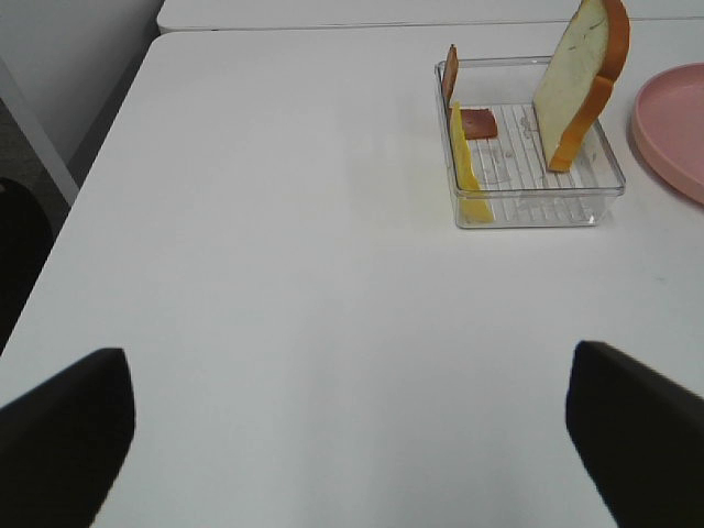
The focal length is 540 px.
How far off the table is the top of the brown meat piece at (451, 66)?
~8.1 cm
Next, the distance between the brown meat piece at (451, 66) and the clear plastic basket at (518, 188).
~12.7 cm
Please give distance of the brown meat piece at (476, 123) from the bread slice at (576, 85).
~10.7 cm
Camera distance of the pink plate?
~54.5 cm
